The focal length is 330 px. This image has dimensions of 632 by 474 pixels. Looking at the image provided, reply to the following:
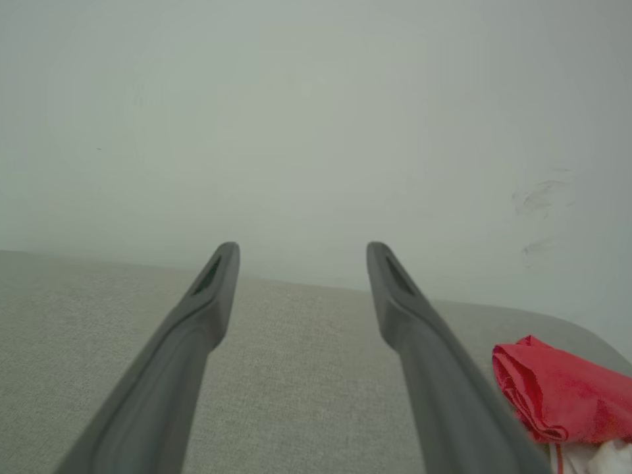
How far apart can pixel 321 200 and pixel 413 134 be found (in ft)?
0.648

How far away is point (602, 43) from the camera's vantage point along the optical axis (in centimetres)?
48.0

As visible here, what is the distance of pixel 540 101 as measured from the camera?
1.693 ft

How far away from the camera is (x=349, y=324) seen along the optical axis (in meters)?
0.384

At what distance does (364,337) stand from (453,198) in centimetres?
34.4

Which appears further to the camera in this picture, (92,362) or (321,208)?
(321,208)

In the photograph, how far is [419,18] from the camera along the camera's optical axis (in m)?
0.500

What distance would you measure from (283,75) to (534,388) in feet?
1.795

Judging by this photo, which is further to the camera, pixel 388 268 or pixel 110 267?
pixel 110 267

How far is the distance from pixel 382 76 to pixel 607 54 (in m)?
0.339

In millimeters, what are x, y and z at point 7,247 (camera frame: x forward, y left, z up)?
(776, 807, -29)

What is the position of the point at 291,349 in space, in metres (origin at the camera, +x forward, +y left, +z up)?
(0.337, 0.026, -0.118)

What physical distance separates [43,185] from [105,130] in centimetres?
23.4

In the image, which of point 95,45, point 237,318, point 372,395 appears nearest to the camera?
point 372,395

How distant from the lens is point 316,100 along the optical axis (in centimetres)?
55.7

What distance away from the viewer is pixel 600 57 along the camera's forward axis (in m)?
0.487

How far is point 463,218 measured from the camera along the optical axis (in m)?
0.594

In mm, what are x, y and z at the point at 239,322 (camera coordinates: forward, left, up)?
(373, 89, -101)

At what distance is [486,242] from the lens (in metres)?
0.604

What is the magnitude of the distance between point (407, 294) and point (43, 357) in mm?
381

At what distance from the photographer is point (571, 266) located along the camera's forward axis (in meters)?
0.600

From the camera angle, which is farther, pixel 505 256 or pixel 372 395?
pixel 505 256

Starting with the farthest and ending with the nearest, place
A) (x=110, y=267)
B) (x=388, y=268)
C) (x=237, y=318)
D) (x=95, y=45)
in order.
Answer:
(x=95, y=45), (x=110, y=267), (x=237, y=318), (x=388, y=268)
